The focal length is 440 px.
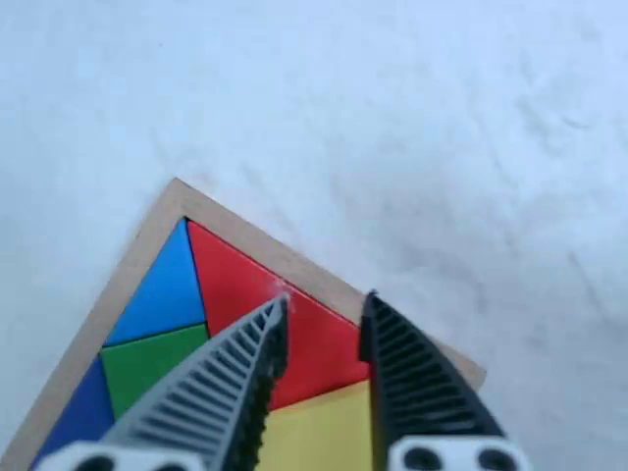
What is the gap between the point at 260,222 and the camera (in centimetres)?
15.6

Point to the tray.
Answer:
[147,235]

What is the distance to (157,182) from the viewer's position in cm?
15.8

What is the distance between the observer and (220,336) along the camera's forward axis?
0.106 meters

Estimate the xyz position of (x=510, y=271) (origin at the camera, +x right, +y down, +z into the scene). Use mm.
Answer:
(67, 12, 153)

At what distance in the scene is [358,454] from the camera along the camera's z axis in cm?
14.8

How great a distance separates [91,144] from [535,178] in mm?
157

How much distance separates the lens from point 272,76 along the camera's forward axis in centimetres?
16.0

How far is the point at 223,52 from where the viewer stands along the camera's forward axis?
16.2cm

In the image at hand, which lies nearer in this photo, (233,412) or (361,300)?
(233,412)

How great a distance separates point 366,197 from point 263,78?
0.187 feet

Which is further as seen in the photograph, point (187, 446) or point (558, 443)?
point (558, 443)

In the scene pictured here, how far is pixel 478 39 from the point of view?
0.524ft

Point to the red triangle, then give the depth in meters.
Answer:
(231, 270), 0.146 meters

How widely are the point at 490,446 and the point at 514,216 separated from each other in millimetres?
98

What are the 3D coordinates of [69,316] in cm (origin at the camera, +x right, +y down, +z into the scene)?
(-8.5, 2.8, 15.5)

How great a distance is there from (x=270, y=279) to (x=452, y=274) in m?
0.063

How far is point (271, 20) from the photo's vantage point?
16.2 centimetres
